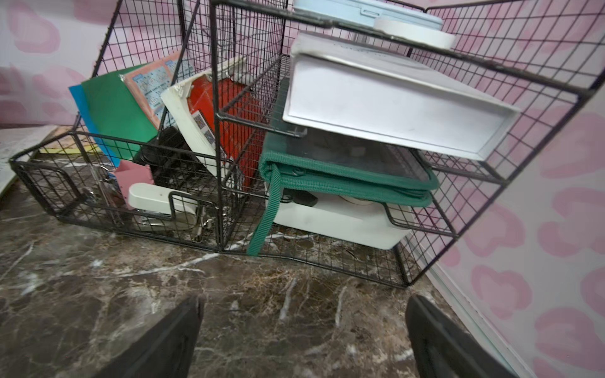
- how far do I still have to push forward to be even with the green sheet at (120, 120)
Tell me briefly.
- The green sheet at (120, 120): 220 millimeters.
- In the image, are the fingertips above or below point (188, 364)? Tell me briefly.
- The fingertips appear above point (188, 364) in the image.
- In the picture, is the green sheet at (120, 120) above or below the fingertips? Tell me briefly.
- The green sheet at (120, 120) appears above the fingertips in the picture.
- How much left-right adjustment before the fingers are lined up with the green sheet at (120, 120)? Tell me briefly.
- 236 millimeters left or so.
